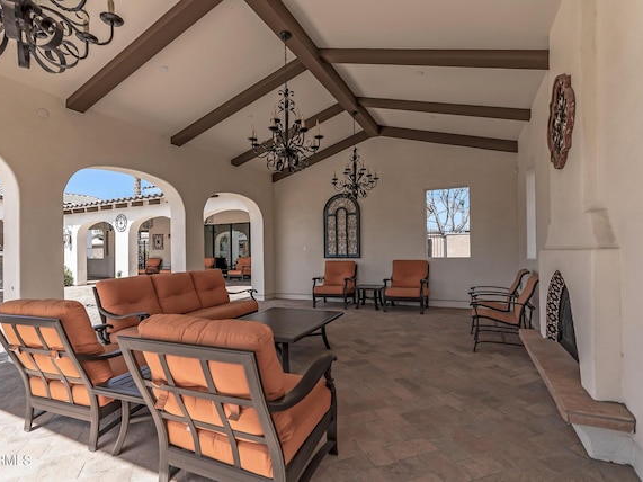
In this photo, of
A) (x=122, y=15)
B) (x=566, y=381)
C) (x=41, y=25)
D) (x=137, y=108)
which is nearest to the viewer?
(x=41, y=25)

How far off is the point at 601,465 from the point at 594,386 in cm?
42

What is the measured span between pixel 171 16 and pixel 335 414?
3.84 metres

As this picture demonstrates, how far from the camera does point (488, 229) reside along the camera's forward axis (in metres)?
6.82

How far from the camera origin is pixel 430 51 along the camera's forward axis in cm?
392

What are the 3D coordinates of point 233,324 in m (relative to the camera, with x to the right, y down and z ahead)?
(-0.38, 0.36, 1.48)

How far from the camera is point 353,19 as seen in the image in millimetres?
3617

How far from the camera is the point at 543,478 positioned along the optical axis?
1.95 m

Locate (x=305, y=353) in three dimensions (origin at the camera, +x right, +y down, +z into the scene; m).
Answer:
(-0.20, 1.37, 4.28)

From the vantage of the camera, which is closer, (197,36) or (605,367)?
(605,367)

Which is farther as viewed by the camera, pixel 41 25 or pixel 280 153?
pixel 280 153

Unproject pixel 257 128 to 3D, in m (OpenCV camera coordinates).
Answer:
(-1.19, -2.06, 6.42)

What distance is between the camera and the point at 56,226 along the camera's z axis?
4195mm

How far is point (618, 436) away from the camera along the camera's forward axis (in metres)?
2.07

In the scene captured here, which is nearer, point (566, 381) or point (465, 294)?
point (566, 381)

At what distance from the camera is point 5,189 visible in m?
3.89

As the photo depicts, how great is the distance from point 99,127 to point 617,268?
5.70 m

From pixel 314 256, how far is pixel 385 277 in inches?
69.0

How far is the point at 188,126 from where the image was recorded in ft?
18.7

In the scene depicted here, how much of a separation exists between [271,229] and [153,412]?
704cm

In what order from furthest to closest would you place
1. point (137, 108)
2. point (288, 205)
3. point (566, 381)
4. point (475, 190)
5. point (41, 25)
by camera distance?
point (288, 205) → point (475, 190) → point (137, 108) → point (566, 381) → point (41, 25)

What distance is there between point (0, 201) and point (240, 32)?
8832 millimetres

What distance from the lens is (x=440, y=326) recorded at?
5547mm
